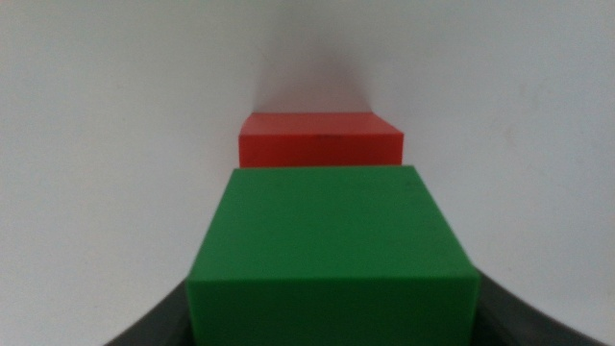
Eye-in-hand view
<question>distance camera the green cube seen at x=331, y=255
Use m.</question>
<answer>The depth is 0.085 m.</answer>
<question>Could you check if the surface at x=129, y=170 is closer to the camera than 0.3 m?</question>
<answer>yes</answer>
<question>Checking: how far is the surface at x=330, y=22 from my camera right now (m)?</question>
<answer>It's about 0.165 m away.</answer>
